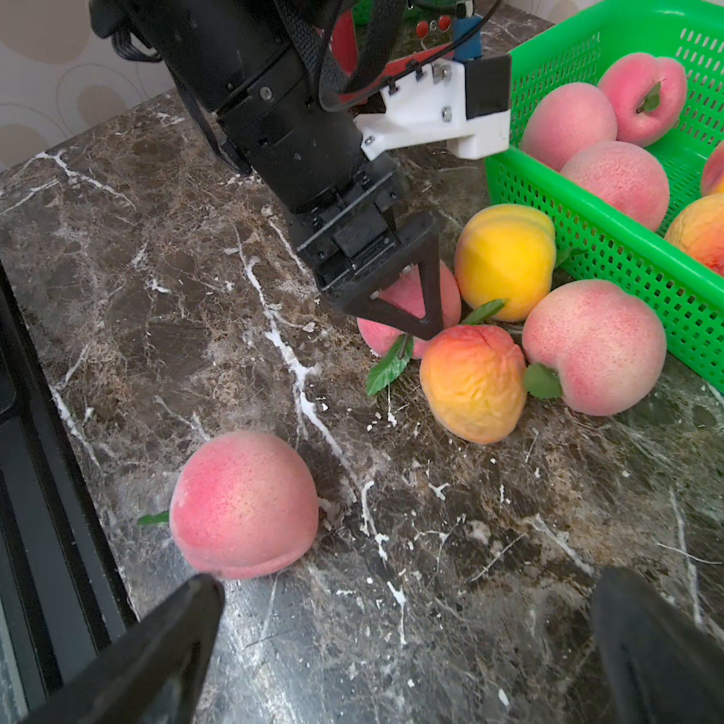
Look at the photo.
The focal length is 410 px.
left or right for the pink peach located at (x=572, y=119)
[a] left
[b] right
b
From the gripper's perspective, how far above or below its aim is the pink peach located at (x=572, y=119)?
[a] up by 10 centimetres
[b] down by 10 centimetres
a
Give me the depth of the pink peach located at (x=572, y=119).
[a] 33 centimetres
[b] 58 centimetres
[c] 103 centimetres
a
